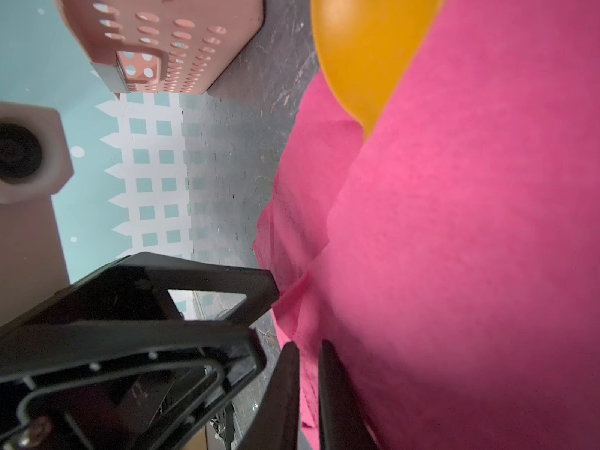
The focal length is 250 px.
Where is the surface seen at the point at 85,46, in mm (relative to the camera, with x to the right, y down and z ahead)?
(-102, -80, 121)

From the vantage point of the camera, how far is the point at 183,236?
25.61 inches

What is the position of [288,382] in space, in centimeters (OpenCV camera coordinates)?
(-0.3, 4.2, 7.4)

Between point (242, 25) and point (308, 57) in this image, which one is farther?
point (242, 25)

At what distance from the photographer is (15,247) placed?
0.333 ft

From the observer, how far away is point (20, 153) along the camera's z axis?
97mm

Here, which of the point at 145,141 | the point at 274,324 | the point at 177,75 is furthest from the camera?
the point at 145,141

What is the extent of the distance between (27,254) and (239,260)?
138mm

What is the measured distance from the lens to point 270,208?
0.143m

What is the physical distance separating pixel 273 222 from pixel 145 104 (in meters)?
0.580

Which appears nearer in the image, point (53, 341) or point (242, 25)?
point (53, 341)

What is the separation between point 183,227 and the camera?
2.121 ft

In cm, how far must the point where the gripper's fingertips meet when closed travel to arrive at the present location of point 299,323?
1.7

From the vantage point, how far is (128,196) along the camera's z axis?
0.578 meters

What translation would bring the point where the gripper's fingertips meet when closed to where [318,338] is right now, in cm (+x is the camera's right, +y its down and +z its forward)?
(0.5, -0.7, 0.2)

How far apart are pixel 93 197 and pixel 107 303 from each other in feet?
1.831

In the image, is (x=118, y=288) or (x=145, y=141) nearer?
(x=118, y=288)

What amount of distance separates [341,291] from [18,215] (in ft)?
0.415

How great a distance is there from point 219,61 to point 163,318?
160mm

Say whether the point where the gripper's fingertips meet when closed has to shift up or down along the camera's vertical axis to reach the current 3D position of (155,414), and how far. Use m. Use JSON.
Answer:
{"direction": "down", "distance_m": 0.038}

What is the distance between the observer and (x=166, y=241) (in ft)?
2.079

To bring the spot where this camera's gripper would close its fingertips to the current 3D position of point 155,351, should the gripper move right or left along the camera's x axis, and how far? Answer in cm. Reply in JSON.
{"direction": "left", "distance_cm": 4.9}

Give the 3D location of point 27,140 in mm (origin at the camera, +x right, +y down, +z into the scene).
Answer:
(-104, -31, 99)

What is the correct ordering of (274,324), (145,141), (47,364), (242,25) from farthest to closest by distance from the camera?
(145,141) → (274,324) → (242,25) → (47,364)

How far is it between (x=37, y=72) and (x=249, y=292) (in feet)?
2.128

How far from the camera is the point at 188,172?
1.725ft

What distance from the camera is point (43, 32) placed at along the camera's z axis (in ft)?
1.522
